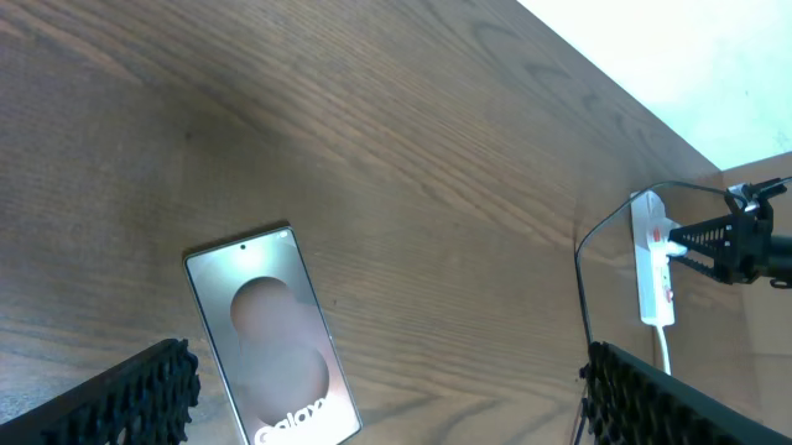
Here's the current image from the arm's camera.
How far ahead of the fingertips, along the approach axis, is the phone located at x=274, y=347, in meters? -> 0.141 m along the approach axis.
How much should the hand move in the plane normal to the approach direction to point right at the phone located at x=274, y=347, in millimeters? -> It's 86 mm left and 128 mm down in the gripper's frame.
